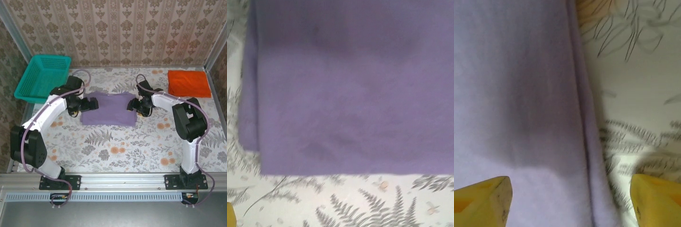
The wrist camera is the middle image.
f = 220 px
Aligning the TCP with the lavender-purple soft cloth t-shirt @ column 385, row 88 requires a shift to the right.
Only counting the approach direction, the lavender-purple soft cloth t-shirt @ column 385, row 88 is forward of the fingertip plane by 0.138 m.
